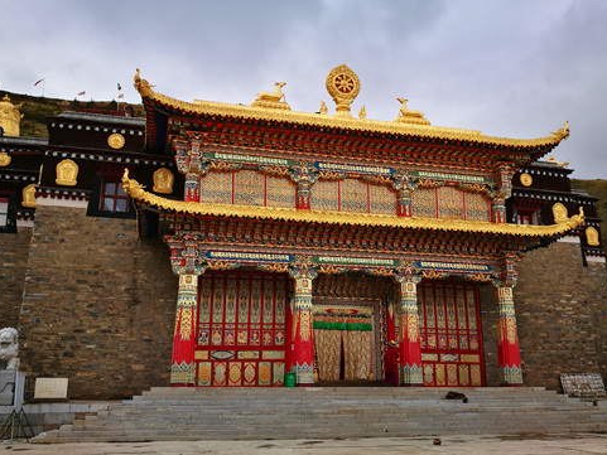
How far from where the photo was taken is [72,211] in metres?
18.9

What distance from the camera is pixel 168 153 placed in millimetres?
19760

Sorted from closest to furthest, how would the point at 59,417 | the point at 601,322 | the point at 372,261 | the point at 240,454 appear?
the point at 240,454 < the point at 59,417 < the point at 372,261 < the point at 601,322

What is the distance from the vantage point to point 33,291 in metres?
17.8

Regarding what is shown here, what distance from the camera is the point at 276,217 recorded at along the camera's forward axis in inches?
640

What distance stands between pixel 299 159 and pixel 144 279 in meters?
6.59

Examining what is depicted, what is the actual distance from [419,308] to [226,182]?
7.97m

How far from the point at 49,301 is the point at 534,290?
1756cm

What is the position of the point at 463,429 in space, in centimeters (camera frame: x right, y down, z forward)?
(389, 489, 1322)

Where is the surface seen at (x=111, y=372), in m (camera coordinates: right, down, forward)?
(-6.05, 4.58, 17.53)

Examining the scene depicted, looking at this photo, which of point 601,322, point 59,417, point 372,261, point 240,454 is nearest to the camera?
point 240,454

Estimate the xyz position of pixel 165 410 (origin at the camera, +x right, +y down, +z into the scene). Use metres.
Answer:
(-3.20, 4.26, 12.90)

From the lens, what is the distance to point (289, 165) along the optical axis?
1861cm

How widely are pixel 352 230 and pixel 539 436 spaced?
7.69 m

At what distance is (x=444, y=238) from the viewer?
707 inches

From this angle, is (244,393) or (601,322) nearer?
(244,393)

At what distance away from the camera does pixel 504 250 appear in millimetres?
18373

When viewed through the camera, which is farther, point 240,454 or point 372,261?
point 372,261

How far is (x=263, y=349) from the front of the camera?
1770cm

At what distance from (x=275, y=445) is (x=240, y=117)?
10332mm

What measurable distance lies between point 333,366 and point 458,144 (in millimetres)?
8818

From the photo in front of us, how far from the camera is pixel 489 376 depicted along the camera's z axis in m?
19.2

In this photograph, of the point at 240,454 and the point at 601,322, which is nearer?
the point at 240,454
